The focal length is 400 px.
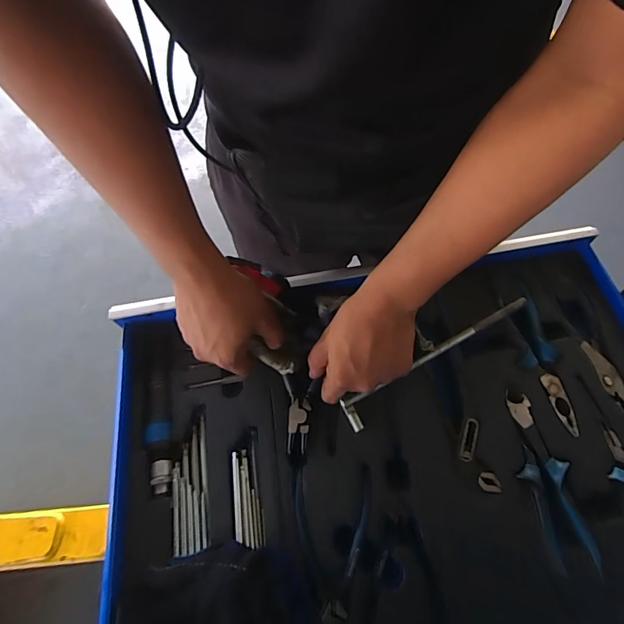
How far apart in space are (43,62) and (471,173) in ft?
1.00

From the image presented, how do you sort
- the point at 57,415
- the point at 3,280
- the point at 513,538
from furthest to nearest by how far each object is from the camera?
1. the point at 3,280
2. the point at 57,415
3. the point at 513,538

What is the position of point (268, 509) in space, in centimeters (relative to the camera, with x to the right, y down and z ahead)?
(-3.7, 18.7, 42.2)

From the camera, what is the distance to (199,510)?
1.423 feet

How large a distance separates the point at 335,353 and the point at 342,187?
0.507ft

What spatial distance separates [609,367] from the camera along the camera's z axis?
17.60 inches

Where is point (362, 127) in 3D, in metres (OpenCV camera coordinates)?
(0.035, -0.126, 0.258)

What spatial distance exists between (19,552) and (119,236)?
88.0 cm

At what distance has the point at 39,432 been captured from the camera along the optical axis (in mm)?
1250

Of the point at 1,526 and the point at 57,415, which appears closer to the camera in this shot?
the point at 1,526

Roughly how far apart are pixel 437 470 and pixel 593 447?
6.64 inches

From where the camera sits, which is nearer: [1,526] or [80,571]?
[1,526]

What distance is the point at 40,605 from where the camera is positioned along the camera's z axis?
107.5cm

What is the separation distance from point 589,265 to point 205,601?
22.06 inches

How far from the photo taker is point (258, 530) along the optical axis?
41.4cm

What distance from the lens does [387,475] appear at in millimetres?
425

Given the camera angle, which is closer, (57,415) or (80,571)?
(80,571)

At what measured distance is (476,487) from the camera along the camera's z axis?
41.1 cm

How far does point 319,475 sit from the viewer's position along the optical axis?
16.90 inches

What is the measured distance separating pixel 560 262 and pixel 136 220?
501 mm

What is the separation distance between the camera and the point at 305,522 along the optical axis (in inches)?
16.33

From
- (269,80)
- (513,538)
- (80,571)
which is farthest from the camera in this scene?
(80,571)

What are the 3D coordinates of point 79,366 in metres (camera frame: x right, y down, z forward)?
(-0.676, 0.147, 1.327)
